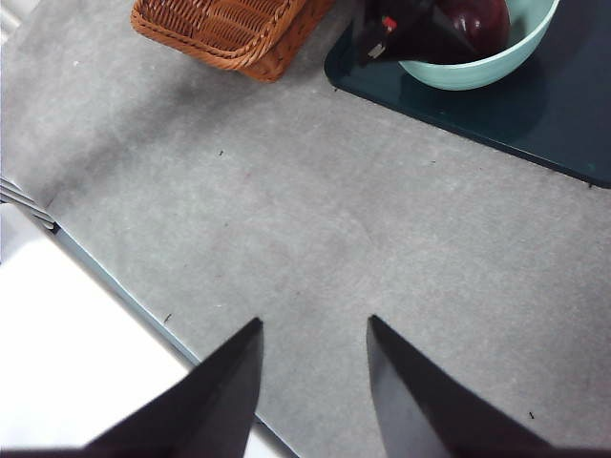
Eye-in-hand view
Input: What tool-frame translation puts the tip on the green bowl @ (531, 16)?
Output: Right 157 millimeters, then up 102 millimeters, then forward 241 millimeters
